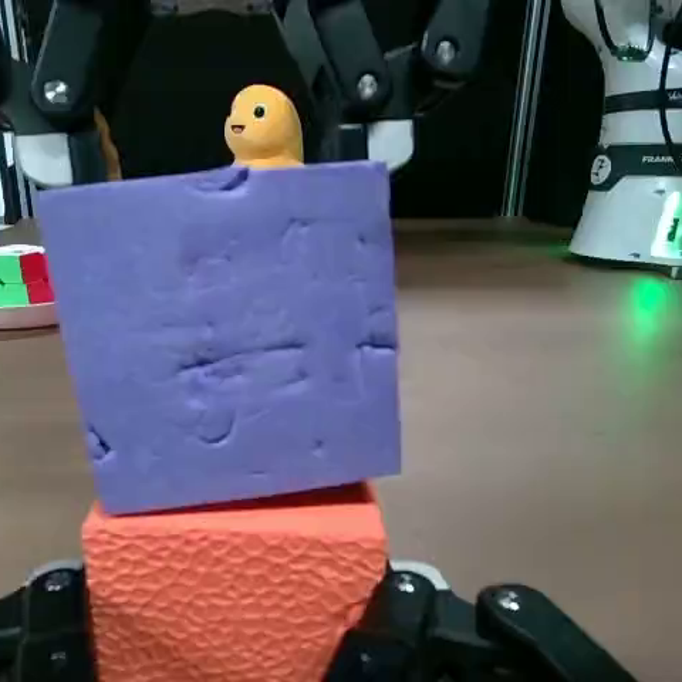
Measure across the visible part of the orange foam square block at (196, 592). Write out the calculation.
Real size ≈ 5.5 cm
Edges: (90, 599), (379, 580)
Size in the image = sqrt((379 - 90)^2 + (599 - 580)^2) = 290 px
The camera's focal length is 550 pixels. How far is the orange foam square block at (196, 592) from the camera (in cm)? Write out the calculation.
Depth = focal length * real size / size in the image = 550 * 5.5 / 290 = 10.4 cm
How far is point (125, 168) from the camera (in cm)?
126.0
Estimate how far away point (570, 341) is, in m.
0.42
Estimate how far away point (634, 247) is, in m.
0.68
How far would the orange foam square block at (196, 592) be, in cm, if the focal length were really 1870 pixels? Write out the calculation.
Depth = focal length * real size / size in the image = 1870 * 5.5 / 290 = 35.5 cm
